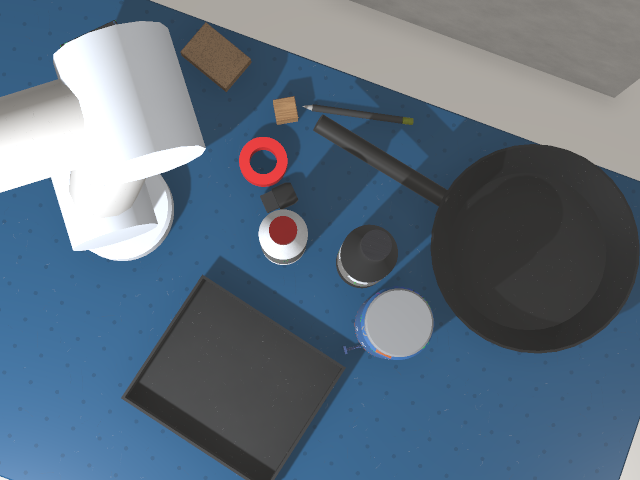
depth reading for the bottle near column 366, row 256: 1.11m
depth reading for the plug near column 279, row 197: 1.33m
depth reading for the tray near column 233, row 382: 1.32m
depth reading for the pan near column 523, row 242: 1.35m
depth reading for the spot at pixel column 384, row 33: 2.22m
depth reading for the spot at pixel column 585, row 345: 1.34m
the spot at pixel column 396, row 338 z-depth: 1.19m
